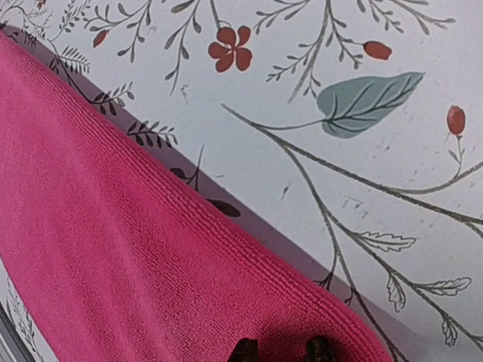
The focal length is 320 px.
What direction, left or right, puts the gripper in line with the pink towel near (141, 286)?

Left

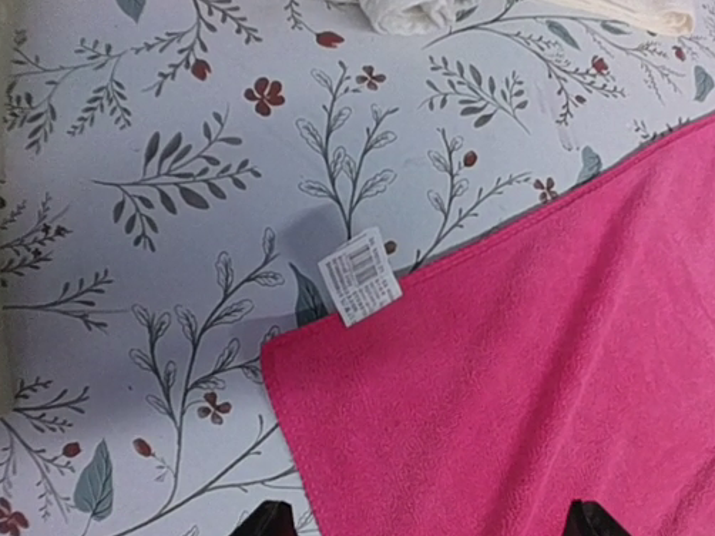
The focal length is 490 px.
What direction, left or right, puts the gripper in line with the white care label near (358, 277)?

Left

